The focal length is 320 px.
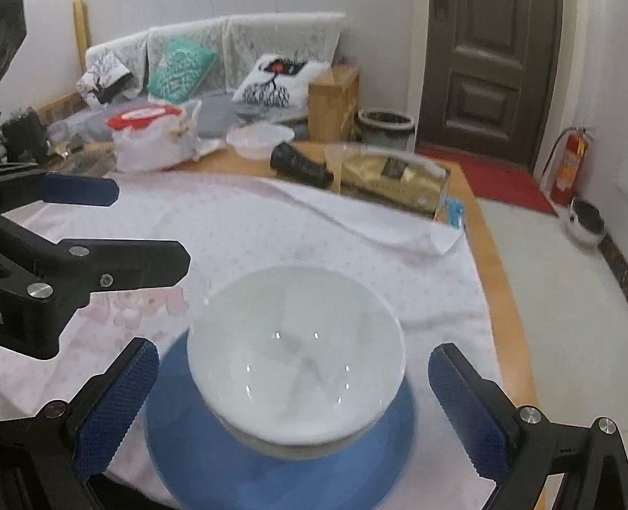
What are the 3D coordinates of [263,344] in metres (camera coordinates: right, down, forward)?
(-0.033, 0.060, 0.211)

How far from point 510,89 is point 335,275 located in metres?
2.125

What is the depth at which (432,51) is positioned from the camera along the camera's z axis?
1.572 meters

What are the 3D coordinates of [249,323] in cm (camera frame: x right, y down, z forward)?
(-4.2, 4.5, 20.8)

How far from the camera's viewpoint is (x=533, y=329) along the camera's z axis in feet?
2.960

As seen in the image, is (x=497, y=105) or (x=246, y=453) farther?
(x=497, y=105)

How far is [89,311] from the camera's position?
12.41 inches

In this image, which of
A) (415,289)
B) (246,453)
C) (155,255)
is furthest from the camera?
(415,289)

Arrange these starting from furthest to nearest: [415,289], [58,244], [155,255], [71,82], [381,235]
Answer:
[71,82], [381,235], [415,289], [155,255], [58,244]

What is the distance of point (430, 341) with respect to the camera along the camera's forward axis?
30.9 centimetres

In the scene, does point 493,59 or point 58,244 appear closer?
point 58,244

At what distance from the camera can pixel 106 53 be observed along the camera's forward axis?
155.7 centimetres

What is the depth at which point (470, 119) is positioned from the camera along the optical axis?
70.27 inches

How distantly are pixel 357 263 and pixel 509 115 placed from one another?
199.4 cm

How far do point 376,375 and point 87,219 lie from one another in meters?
0.529

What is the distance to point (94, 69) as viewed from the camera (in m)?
1.554

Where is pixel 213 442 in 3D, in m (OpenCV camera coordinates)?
(-0.074, 0.145, 0.211)

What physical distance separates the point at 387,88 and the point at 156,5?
5.184 ft

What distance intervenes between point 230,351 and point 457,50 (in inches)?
81.54

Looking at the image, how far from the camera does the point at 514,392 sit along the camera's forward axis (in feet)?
0.845

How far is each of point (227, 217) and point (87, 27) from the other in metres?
2.517

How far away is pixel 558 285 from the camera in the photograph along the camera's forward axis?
3.444ft

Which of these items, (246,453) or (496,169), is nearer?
(246,453)
